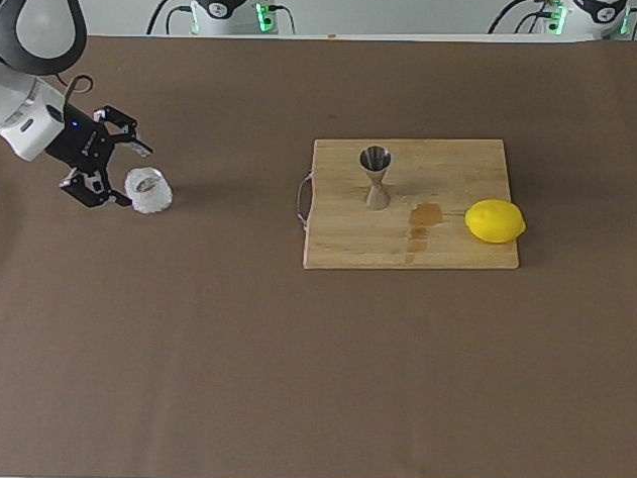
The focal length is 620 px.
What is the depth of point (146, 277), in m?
0.94
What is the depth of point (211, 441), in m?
0.81
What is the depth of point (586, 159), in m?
1.08
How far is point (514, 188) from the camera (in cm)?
104.1
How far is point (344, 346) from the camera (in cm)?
88.4
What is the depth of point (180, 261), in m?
0.96
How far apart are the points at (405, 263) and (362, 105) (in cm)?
33.7
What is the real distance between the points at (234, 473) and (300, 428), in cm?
9.5
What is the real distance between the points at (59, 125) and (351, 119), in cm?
48.9
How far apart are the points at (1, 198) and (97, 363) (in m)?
0.35
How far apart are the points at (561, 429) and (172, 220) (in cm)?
66.1
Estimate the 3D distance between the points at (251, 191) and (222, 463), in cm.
41.3
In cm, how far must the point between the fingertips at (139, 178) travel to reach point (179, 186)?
7.3
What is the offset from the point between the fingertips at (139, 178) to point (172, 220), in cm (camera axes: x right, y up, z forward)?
4.3, -6.9, 2.1
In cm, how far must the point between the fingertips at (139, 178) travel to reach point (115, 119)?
9.9
